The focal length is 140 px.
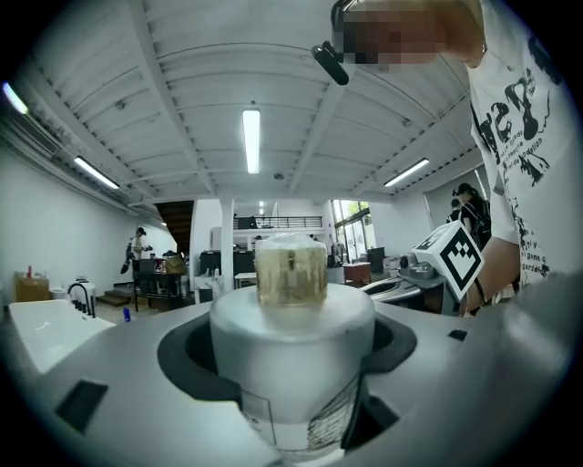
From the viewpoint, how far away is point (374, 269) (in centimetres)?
506.5

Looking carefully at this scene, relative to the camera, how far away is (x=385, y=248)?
18.419 feet

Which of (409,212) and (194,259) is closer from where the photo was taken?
(194,259)

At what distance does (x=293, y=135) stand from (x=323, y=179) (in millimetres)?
1789

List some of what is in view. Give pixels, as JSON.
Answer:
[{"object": "gold cap", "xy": [291, 269]}, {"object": "bottle", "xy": [291, 365]}]

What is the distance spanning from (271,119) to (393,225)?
601.8 centimetres

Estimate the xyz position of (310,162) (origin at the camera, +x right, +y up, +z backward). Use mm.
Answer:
(419, 1574, -2897)

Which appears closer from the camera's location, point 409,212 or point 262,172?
point 262,172

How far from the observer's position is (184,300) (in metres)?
2.68

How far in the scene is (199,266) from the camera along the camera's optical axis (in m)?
3.35

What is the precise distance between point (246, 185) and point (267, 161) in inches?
45.59

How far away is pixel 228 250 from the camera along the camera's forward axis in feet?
10.40

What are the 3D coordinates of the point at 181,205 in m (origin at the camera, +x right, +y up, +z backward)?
(-3.403, 0.830, -3.566)

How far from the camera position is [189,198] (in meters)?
3.22

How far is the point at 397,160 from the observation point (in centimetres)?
263.1

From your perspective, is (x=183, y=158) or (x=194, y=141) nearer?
(x=194, y=141)

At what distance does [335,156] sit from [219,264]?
373.8 cm

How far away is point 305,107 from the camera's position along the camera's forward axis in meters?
1.56
